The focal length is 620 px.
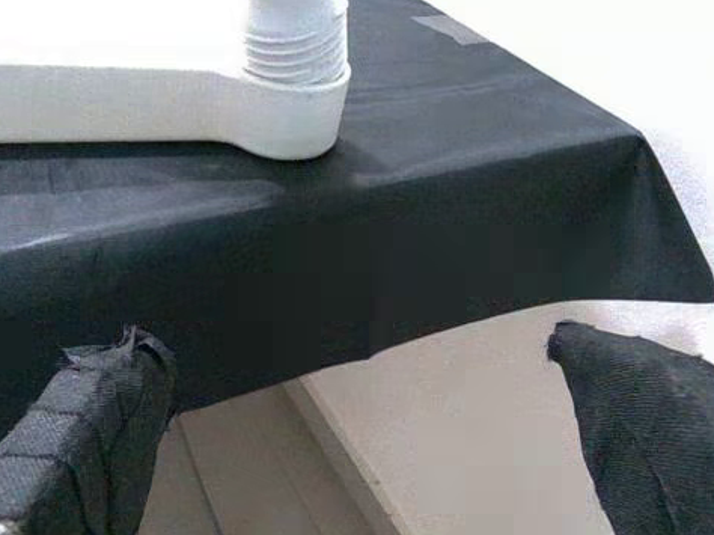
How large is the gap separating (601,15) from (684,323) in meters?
0.21

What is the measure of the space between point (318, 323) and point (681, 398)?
0.25 metres

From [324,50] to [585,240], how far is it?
0.729 feet

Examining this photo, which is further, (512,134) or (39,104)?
(512,134)

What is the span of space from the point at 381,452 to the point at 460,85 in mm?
559

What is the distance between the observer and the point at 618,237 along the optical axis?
40.6 cm

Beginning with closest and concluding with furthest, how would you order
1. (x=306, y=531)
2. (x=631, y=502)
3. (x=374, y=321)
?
1. (x=631, y=502)
2. (x=374, y=321)
3. (x=306, y=531)

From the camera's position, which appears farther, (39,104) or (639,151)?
(639,151)

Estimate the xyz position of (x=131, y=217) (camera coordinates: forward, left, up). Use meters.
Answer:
(0.259, 0.097, 0.021)

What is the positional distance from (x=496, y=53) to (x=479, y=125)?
13.7cm

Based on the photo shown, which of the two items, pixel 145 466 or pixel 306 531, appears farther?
pixel 306 531

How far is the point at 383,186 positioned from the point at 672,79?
218 millimetres

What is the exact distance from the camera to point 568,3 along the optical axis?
446mm

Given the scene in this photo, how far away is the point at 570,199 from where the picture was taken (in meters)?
0.38

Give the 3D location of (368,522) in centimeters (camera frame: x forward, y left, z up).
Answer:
(86.9, -1.6, -37.0)

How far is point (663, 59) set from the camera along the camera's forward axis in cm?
39.9

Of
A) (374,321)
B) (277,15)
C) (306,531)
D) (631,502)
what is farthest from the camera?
(306,531)

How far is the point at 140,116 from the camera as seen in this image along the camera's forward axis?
11.51 inches

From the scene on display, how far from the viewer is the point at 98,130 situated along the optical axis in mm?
292

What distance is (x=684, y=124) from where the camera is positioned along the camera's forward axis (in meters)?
0.40

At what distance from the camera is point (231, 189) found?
0.28 meters

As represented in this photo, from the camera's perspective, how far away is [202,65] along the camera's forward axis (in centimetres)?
28.3

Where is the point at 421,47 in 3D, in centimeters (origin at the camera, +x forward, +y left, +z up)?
(47.1, -4.7, 16.6)
